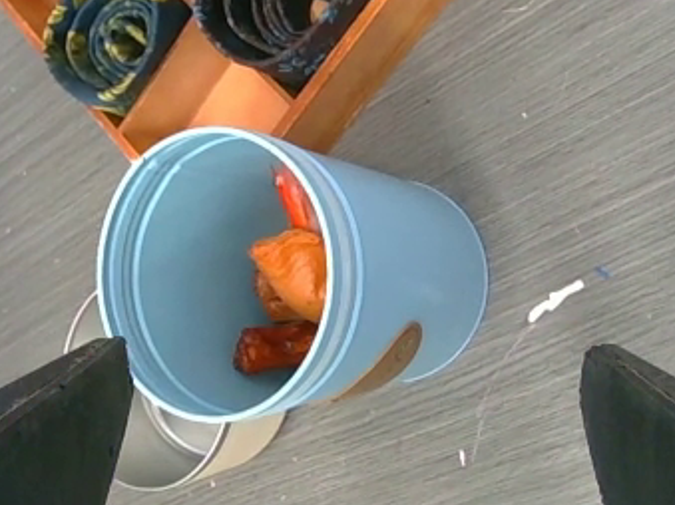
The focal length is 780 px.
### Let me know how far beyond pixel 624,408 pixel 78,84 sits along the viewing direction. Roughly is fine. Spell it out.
three hundred thirty-three millimetres

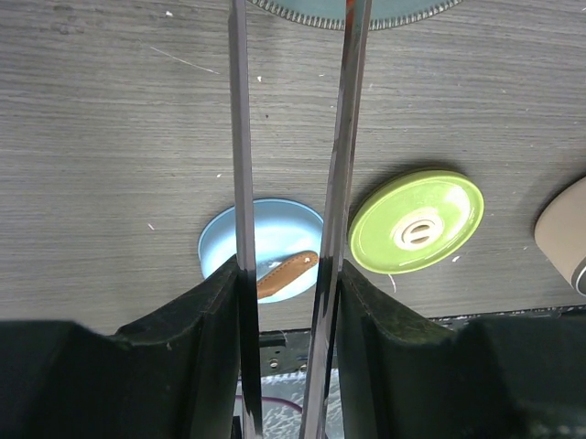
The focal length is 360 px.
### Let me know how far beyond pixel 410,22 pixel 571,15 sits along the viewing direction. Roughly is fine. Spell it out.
thirty-four millimetres

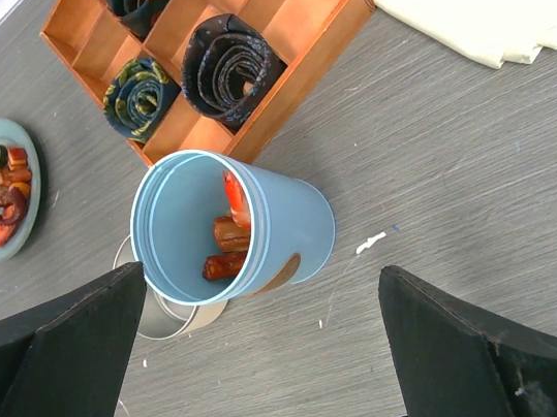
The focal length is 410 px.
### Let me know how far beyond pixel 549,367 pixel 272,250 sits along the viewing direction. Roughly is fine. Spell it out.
two hundred ten millimetres

